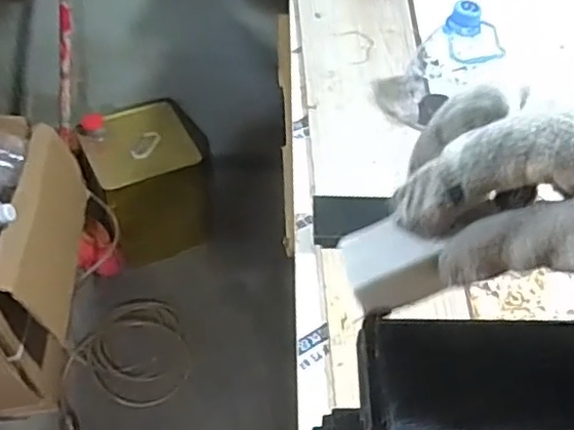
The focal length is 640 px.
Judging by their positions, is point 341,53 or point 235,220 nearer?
point 341,53

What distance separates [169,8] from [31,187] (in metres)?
0.601

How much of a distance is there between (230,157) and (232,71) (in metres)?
0.234

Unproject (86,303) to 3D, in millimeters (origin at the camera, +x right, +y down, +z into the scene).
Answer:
(-508, 235, 1704)

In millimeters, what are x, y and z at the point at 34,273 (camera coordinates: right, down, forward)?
(-454, 113, 1223)

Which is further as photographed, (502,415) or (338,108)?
(338,108)

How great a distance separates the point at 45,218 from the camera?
1314 mm

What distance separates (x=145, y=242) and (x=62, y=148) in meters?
0.414

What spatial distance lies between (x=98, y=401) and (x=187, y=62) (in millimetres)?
861

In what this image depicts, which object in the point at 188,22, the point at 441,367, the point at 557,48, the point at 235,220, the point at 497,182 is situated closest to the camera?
the point at 497,182

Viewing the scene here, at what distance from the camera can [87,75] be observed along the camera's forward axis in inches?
69.91

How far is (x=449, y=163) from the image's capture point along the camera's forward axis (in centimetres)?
23.2

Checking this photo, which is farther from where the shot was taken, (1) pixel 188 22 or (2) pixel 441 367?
(1) pixel 188 22

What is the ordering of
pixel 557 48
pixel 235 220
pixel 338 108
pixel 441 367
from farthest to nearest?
1. pixel 235 220
2. pixel 557 48
3. pixel 338 108
4. pixel 441 367

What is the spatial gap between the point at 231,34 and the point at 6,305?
33.11 inches

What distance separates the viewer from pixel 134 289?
176.0cm

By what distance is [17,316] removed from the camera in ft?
4.043

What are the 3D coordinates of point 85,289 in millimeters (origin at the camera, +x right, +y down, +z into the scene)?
(-511, 198, 1711)

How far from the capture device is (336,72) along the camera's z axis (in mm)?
828

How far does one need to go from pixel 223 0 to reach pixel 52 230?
2.217 feet

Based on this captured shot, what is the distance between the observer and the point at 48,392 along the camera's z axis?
1454 mm

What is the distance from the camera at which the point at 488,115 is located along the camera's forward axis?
0.244 meters

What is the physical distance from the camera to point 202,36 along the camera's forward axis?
1.664 metres
